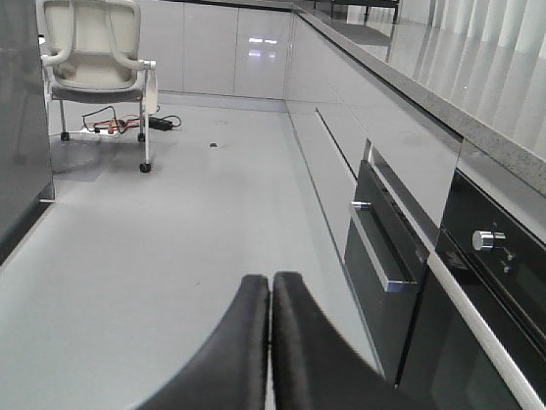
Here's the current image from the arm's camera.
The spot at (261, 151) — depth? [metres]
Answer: 3.070
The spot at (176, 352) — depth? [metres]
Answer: 1.413
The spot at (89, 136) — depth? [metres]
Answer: 3.011
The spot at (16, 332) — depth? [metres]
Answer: 1.430
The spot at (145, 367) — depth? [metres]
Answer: 1.350
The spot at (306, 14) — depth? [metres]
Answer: 2.797
